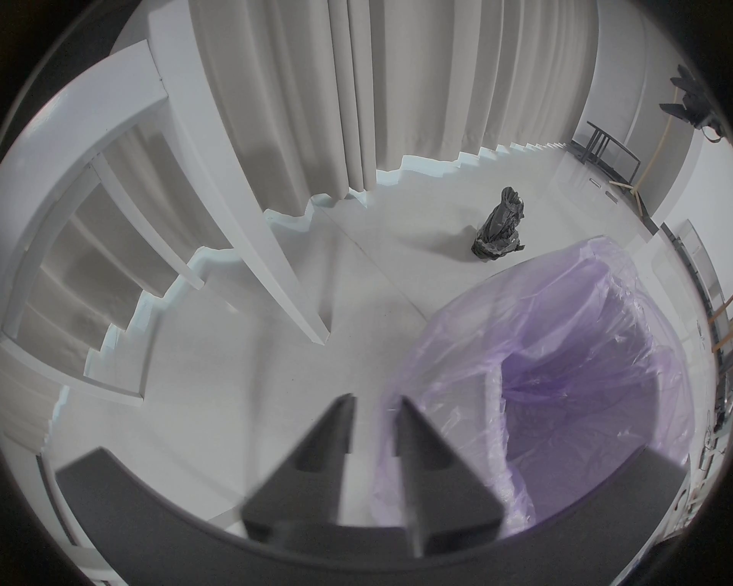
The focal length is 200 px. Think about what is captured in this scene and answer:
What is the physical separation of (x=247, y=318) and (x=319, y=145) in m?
0.428

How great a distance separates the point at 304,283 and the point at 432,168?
0.663m

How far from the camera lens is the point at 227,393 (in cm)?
29.4

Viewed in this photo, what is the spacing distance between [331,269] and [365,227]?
6.07 inches

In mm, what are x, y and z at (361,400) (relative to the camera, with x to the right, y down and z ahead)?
(-7, 171, 293)

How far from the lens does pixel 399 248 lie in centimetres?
45.2

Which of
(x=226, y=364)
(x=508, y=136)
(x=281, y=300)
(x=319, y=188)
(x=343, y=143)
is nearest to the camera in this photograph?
(x=281, y=300)

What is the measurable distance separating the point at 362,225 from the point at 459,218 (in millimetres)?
277

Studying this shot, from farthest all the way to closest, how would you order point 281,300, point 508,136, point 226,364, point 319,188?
point 508,136
point 319,188
point 226,364
point 281,300

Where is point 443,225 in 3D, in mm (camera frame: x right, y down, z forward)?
(206, -183, 491)

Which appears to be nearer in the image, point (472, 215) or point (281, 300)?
point (281, 300)

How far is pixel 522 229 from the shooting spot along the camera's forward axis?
485mm

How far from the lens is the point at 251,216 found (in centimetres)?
12.2

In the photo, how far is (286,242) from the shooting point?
1.577 feet

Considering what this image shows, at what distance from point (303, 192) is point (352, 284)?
297 mm

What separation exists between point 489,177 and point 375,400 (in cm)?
87.6

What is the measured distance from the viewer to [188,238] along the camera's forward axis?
0.420 meters

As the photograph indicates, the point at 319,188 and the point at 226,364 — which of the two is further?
the point at 319,188

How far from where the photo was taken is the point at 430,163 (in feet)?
2.186

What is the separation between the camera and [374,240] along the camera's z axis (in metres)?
0.469

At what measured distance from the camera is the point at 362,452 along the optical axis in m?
0.249

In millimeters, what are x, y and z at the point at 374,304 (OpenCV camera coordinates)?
(17, 21, 380)

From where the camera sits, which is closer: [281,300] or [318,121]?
[281,300]
